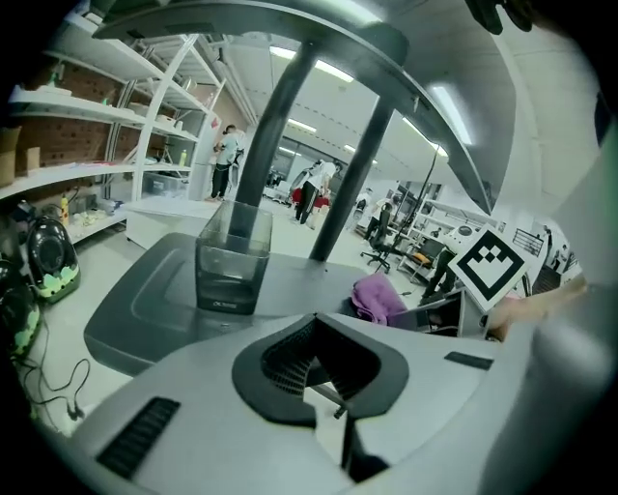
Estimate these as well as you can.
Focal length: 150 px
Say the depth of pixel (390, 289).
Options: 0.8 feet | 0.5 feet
0.8 feet
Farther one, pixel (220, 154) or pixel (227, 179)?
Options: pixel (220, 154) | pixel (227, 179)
pixel (227, 179)
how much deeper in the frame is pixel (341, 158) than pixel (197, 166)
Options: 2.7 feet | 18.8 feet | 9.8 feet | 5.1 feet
9.8 feet
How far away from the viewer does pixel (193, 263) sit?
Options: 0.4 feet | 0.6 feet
0.6 feet
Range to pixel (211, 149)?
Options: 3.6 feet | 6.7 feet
6.7 feet
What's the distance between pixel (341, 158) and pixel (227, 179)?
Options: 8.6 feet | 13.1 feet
13.1 feet
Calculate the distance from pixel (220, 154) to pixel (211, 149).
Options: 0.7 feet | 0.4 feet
0.7 feet
